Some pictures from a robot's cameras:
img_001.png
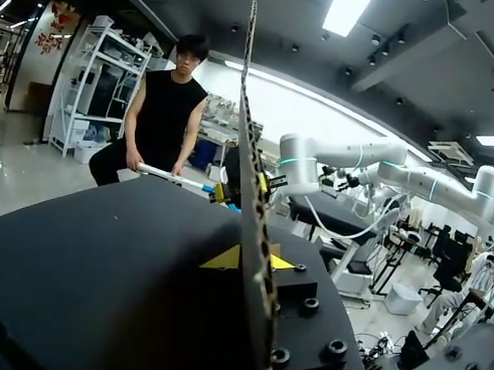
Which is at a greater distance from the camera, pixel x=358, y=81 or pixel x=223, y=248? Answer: Pixel x=358, y=81
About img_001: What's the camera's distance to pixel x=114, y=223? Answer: 0.38 m
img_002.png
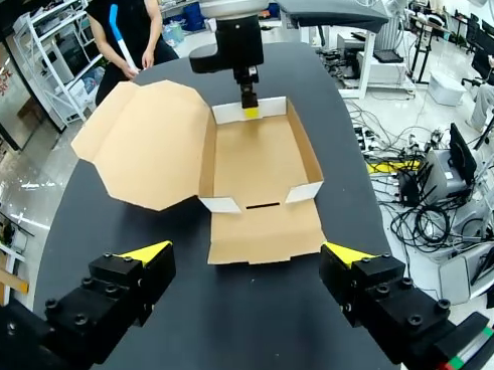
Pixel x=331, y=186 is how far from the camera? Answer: 0.30 m
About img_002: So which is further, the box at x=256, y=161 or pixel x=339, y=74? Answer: Pixel x=339, y=74
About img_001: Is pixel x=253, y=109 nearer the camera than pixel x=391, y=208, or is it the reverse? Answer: Pixel x=391, y=208
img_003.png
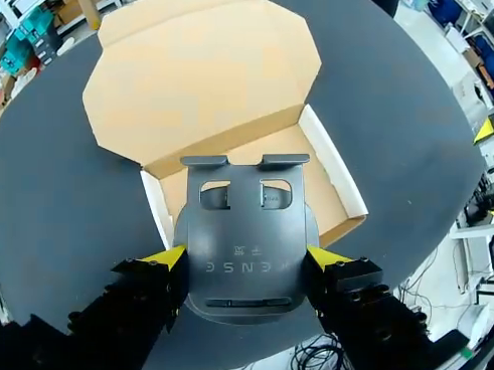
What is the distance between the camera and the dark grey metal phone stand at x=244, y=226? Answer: 0.09 m
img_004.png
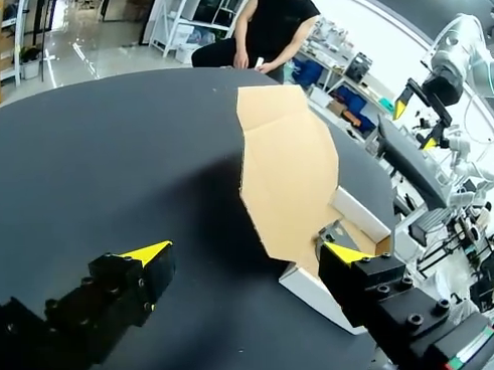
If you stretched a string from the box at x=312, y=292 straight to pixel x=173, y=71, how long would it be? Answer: 0.55 m
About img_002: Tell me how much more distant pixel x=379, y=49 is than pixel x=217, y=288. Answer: 1.09 m
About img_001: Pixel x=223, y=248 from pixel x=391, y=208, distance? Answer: 1.97 m
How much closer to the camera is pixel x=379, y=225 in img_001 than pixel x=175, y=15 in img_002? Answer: 1.49 m
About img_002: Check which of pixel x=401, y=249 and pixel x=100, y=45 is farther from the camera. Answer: Pixel x=100, y=45
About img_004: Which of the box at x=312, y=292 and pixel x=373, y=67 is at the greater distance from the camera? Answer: Pixel x=373, y=67
